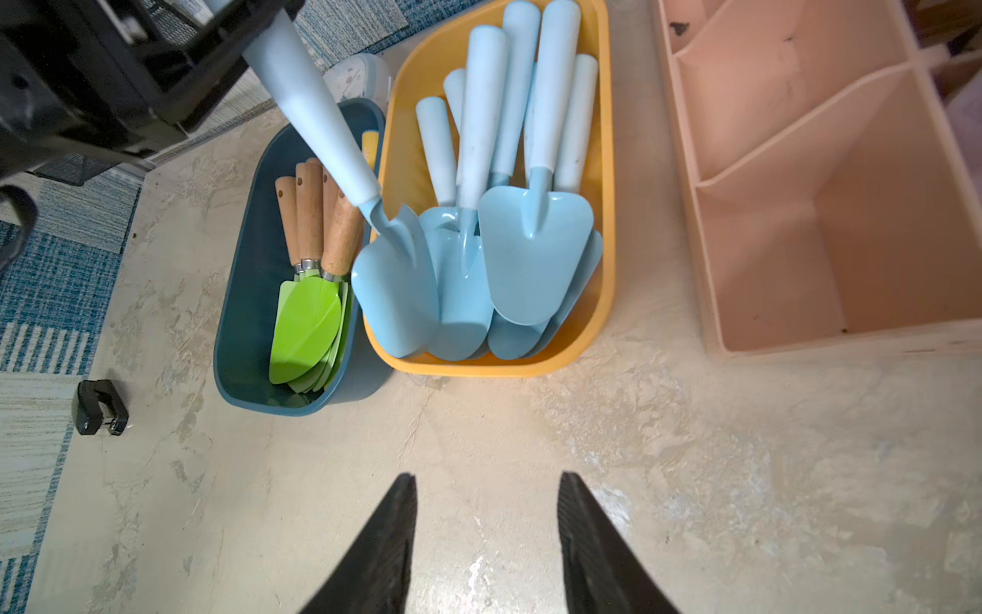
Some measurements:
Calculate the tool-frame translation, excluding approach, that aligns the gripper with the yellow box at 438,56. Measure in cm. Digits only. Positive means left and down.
+4.1, -13.0
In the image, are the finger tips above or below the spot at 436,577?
above
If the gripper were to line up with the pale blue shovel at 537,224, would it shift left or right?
right
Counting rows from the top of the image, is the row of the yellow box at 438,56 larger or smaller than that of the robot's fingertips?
smaller
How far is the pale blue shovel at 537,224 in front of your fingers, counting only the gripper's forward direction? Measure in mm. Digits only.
166
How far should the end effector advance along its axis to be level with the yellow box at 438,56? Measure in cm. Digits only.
27.0
